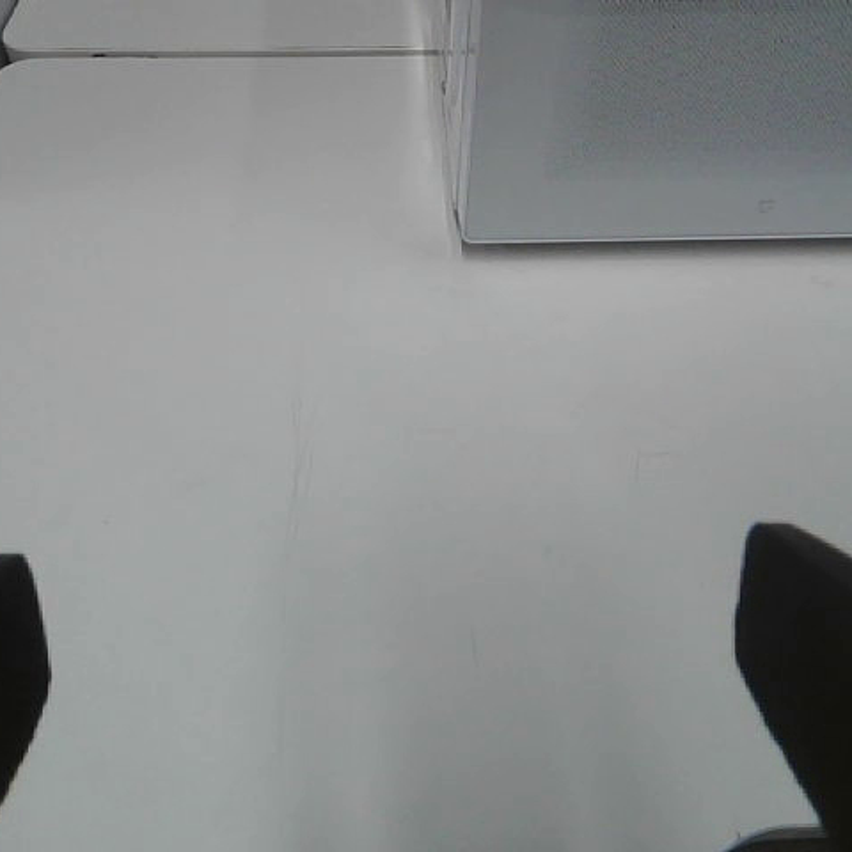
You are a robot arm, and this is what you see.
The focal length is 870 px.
The hand-frame displacement from the fingertips to the microwave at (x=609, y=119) is 0.12 metres to the right, 0.04 metres up and 0.40 metres forward.
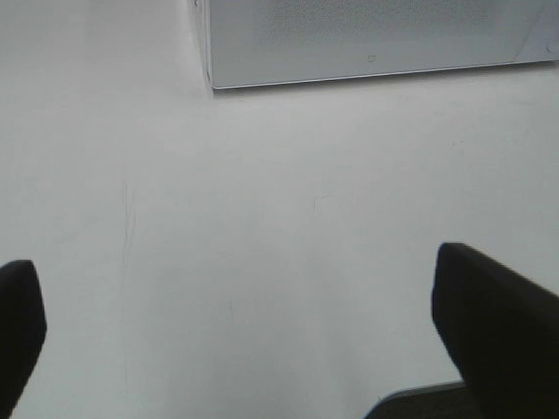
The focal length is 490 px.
The hand-frame displacement from the fingertips to the microwave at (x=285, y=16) is 0.05 metres to the right, 0.04 metres up and 0.42 metres forward.
